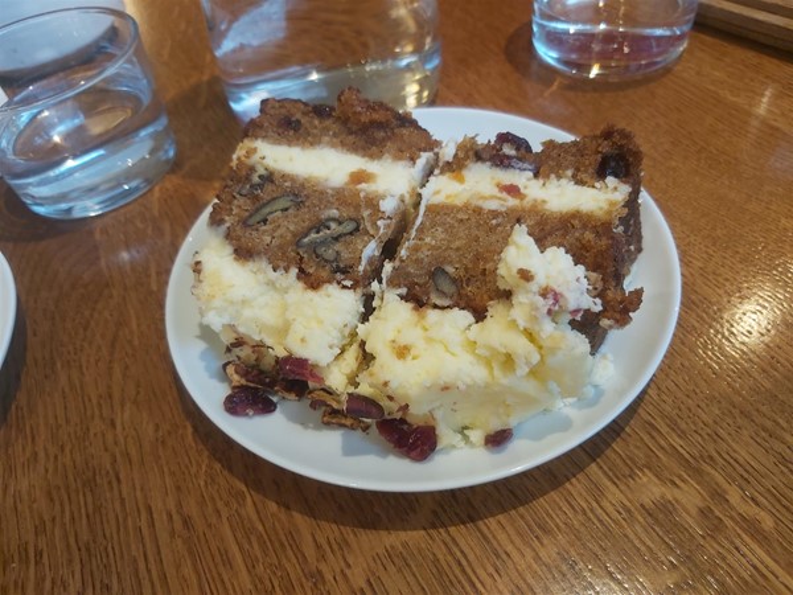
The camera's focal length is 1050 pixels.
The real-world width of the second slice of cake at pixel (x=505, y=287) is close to 7.5 cm.
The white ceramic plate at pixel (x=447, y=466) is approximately 15.5 cm in width.
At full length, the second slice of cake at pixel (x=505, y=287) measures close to 12.1 cm.
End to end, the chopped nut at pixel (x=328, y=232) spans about 2.2 cm.
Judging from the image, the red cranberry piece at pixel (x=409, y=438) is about 2.0 cm long.
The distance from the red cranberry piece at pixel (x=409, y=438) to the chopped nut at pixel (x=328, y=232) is 7.9 cm.
